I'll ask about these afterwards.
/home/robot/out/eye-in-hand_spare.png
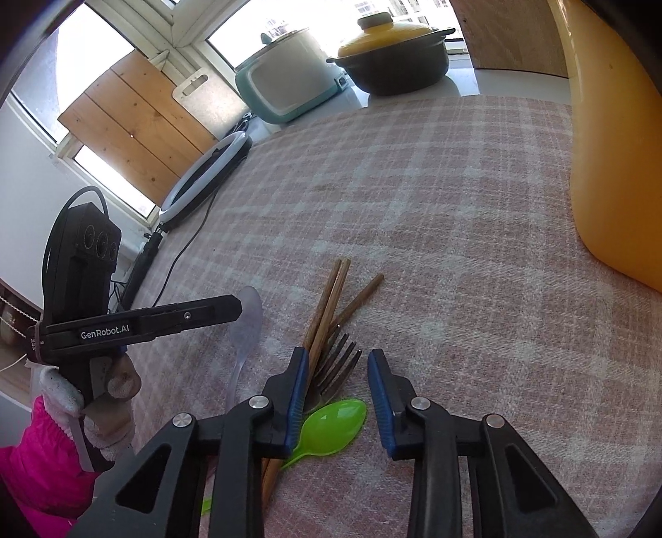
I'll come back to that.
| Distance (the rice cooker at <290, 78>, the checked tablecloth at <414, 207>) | 0.353 m |
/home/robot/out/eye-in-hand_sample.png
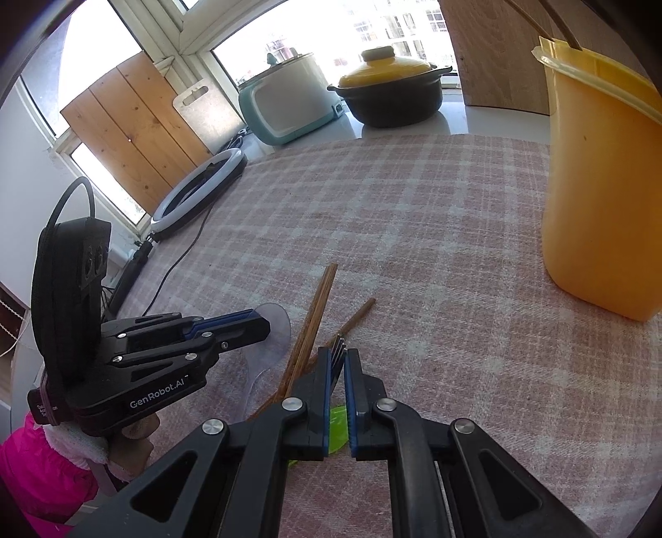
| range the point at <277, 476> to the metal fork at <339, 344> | 0.085 m |
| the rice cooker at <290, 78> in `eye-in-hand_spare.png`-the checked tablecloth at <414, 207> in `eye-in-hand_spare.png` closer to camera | the checked tablecloth |
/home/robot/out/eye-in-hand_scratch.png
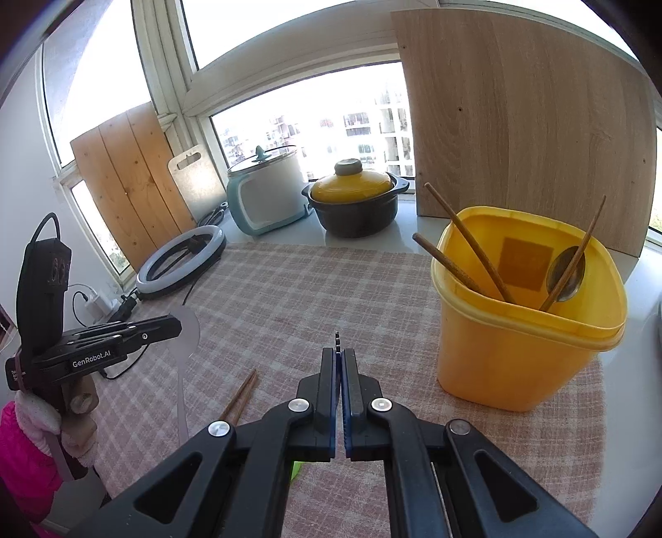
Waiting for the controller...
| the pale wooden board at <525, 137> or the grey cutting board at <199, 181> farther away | the grey cutting board |
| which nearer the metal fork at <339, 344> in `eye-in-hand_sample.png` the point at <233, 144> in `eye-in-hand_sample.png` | the metal fork at <339, 344> in `eye-in-hand_sample.png` |
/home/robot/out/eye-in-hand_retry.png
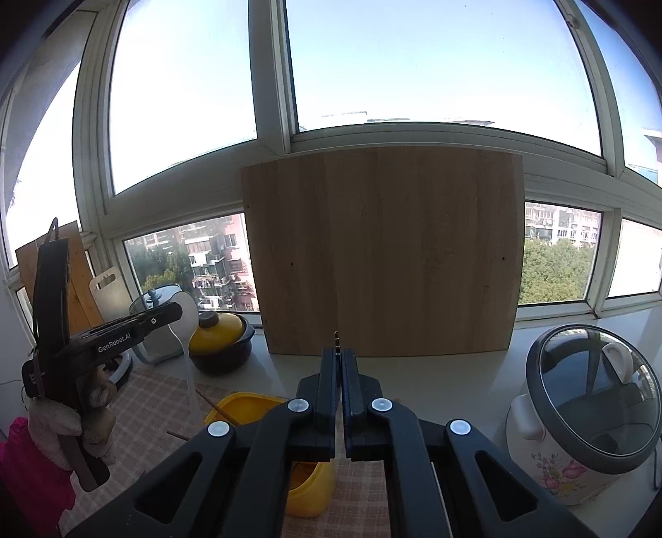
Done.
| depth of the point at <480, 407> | 0.353 m |
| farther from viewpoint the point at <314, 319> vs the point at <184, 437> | the point at <314, 319> |
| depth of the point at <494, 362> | 0.442 m |
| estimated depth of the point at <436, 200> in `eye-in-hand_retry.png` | 0.404 m |
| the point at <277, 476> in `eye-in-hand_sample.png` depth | 0.049 m |
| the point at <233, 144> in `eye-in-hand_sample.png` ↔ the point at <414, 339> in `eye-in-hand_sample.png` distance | 0.679 m |
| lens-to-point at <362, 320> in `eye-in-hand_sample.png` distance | 0.170 m |
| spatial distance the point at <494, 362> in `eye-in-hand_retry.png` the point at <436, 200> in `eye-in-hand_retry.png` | 0.351 m |
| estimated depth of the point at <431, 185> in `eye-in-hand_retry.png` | 0.396 m |
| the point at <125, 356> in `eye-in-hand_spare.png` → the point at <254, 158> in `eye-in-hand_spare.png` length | 0.349 m |
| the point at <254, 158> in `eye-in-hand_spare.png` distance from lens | 0.365 m |
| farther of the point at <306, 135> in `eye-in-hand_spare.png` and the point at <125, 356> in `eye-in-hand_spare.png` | the point at <306, 135> in `eye-in-hand_spare.png` |
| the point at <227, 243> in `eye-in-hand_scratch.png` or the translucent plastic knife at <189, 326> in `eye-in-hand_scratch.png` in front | the translucent plastic knife at <189, 326> in `eye-in-hand_scratch.png` |
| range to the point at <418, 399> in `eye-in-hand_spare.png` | 0.077 m |
